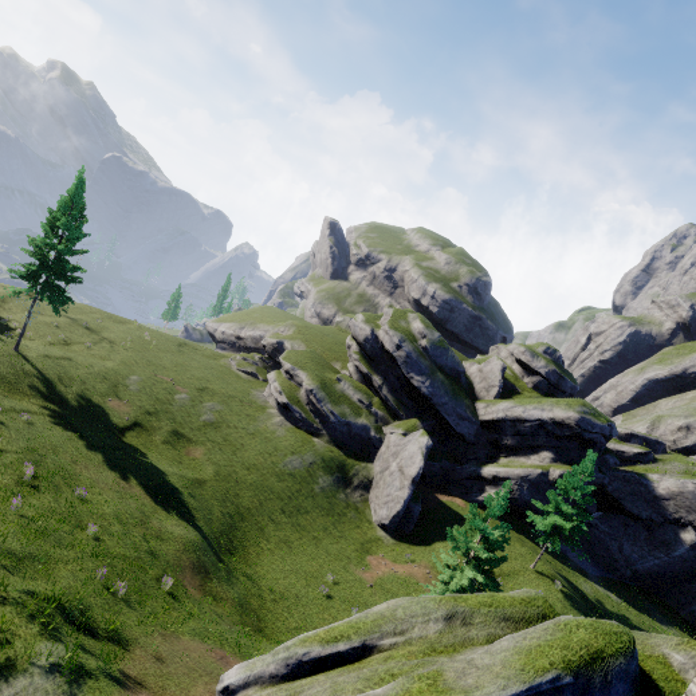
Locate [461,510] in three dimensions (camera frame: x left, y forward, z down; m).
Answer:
(-10.71, 41.41, 15.41)

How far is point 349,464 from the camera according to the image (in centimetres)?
4302

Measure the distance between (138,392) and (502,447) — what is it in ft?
116

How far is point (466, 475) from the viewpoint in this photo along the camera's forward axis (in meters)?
44.8

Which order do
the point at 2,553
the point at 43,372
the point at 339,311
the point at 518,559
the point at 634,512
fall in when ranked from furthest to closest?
the point at 339,311
the point at 634,512
the point at 518,559
the point at 43,372
the point at 2,553

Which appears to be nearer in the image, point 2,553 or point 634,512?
point 2,553

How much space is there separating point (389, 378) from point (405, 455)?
10.6 meters

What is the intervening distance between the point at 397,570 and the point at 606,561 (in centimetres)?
2275

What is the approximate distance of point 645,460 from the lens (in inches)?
1740

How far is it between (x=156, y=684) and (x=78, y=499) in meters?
12.3

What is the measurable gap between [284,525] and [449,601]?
27399 millimetres

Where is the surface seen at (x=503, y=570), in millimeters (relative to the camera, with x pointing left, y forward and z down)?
(-12297, 34972, 17739)

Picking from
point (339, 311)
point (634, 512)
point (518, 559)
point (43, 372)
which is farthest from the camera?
point (339, 311)

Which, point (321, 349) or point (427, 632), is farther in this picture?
point (321, 349)

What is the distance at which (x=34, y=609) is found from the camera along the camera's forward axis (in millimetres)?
13241

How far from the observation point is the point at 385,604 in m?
9.43

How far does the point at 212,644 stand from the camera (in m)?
18.6

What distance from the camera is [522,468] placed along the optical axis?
4071cm

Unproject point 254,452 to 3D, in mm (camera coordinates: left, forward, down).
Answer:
(8651, 39006, 9591)

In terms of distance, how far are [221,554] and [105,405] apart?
16.1 metres

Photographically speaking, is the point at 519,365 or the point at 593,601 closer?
the point at 593,601

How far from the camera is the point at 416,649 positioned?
831 centimetres

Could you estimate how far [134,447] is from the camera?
1228 inches
